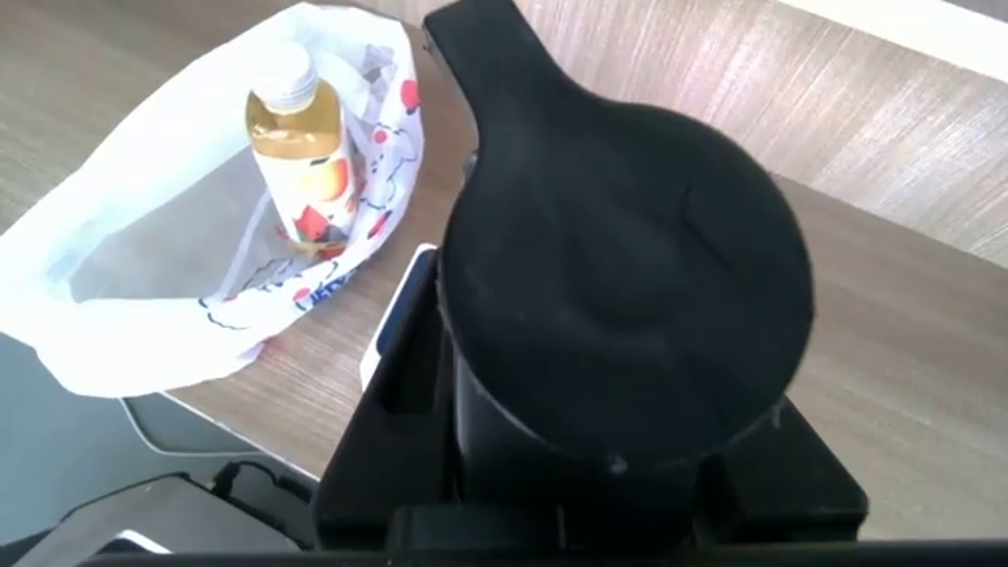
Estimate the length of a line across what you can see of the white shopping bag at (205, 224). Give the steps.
True size ≈ 35.4 cm
Endpoints: (42, 360), (410, 54)
Size in the image = √((410 − 42)² + (360 − 54)²) = 479 px
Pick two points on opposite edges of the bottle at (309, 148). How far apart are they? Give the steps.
True size ≈ 6.3 cm
Endpoints: (258, 164), (347, 138)
Size in the image = √((347 − 258)² + (164 − 138)²) = 93 px
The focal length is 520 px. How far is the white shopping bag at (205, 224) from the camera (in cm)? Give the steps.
Distance = focal length × true size / size in the image = 520 × 35.4 / 479 = 38.4 cm
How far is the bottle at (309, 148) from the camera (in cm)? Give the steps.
Distance = focal length × true size / size in the image = 520 × 6.3 / 93 = 35.2 cm
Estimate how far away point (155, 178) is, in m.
0.39
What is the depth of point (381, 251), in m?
0.46
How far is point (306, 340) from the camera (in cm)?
41.0
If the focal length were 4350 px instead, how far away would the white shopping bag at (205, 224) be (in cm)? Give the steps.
Distance = focal length × true size / size in the image = 4350 × 35.4 / 479 = 321.5 cm
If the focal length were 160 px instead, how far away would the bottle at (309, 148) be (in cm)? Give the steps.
Distance = focal length × true size / size in the image = 160 × 6.3 / 93 = 10.8 cm
